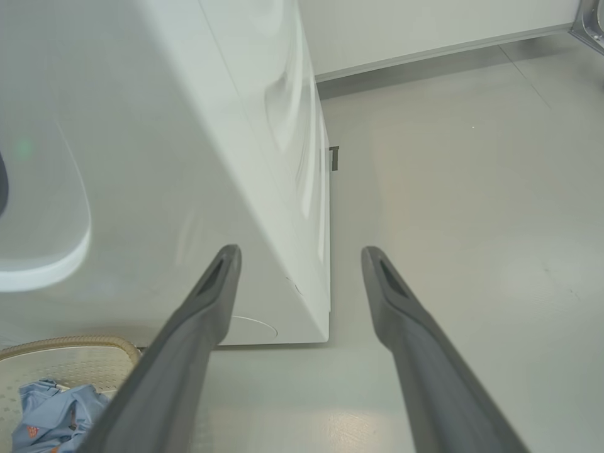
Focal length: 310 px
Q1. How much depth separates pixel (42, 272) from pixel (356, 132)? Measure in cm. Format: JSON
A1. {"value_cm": 38.4}

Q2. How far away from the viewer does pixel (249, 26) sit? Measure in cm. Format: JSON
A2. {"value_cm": 21.4}

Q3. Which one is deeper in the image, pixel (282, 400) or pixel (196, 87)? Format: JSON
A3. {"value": "pixel (282, 400)"}

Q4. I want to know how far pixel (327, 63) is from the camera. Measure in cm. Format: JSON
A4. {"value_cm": 65.0}

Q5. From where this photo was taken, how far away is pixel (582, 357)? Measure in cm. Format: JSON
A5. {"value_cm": 33.1}

